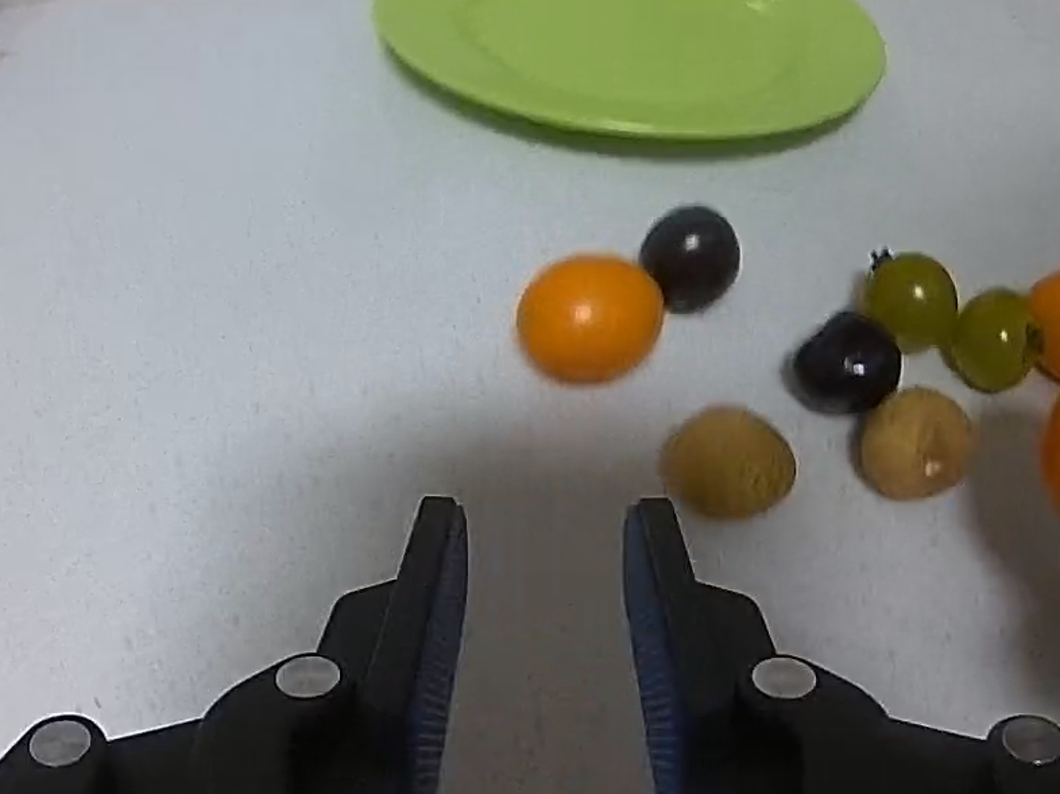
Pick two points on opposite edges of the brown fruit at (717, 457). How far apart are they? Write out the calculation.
True size ≈ 2.7 cm
Endpoints: (683, 423), (769, 509)
Size in pixels = √((769 - 683)² + (509 - 423)²) = 122 px
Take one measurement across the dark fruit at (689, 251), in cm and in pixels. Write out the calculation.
True size ≈ 2.7 cm
Endpoints: (666, 214), (718, 298)
Size in pixels = √((718 - 666)² + (298 - 214)²) = 99 px
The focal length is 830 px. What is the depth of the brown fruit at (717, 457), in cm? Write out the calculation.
Distance from the camera = focal length × true size / size in pixels = 830 × 2.7 / 122 = 18.4 cm
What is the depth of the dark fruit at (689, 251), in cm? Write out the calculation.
Distance from the camera = focal length × true size / size in pixels = 830 × 2.7 / 99 = 22.6 cm
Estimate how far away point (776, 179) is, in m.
0.278
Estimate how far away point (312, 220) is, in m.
0.252
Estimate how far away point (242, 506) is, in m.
0.180
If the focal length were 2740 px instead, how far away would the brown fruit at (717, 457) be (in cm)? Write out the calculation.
Distance from the camera = focal length × true size / size in pixels = 2740 × 2.7 / 122 = 60.6 cm
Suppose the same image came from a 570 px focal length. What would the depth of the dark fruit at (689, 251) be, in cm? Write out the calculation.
Distance from the camera = focal length × true size / size in pixels = 570 × 2.7 / 99 = 15.5 cm
